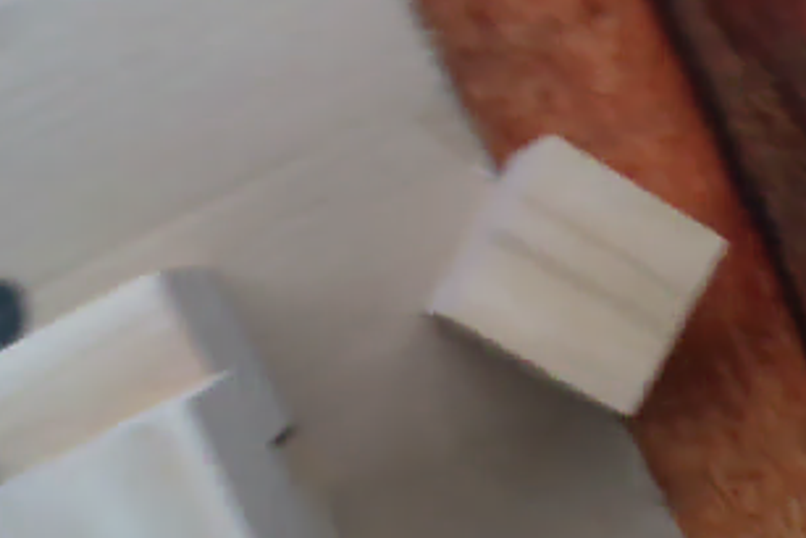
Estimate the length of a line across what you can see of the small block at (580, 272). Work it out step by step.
Real size: about 5.8 cm
Edges: (530, 362), (631, 181)
Apparent size = sqrt((631 - 530)^2 + (362 - 181)^2) = 207 px
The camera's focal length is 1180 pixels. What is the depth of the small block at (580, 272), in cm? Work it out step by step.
Depth = focal length * real size / apparent size = 1180 * 5.8 / 207 = 33.1 cm
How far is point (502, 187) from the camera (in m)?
0.368
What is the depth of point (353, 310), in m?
0.382
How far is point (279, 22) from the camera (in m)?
0.377
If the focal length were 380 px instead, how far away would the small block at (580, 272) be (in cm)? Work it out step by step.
Depth = focal length * real size / apparent size = 380 * 5.8 / 207 = 10.6 cm
